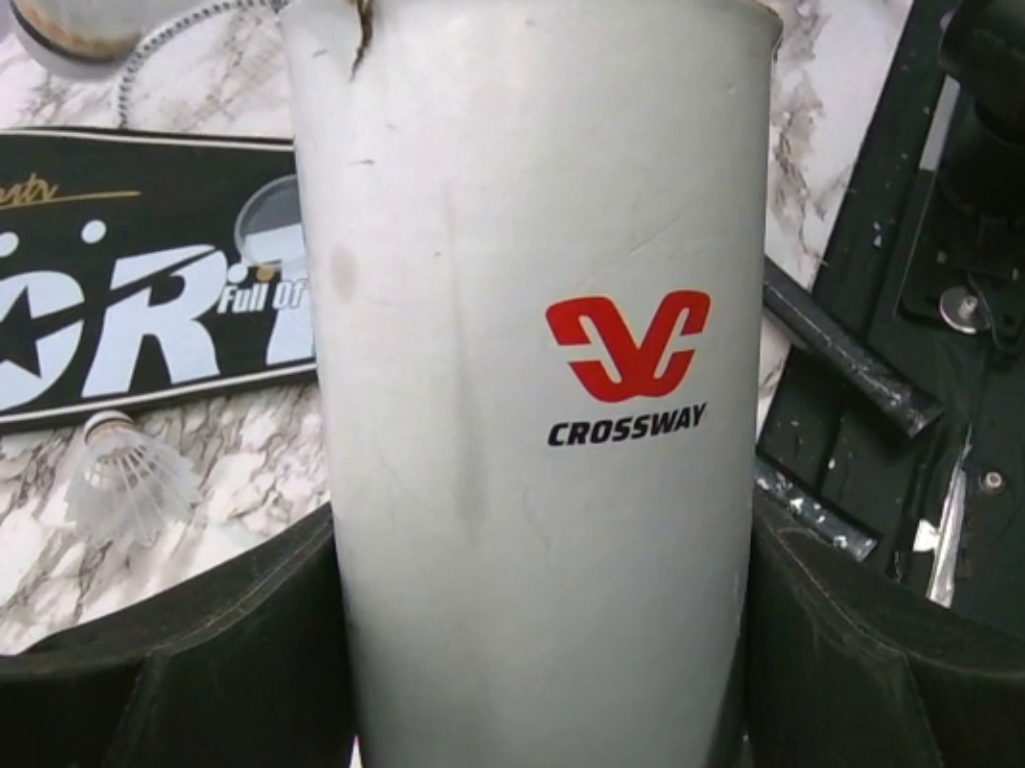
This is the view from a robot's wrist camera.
<question>Confirm or deny: the white shuttlecock at x=133, y=484 is wider than 100mm.
1. No 2. Yes</question>
<answer>1</answer>
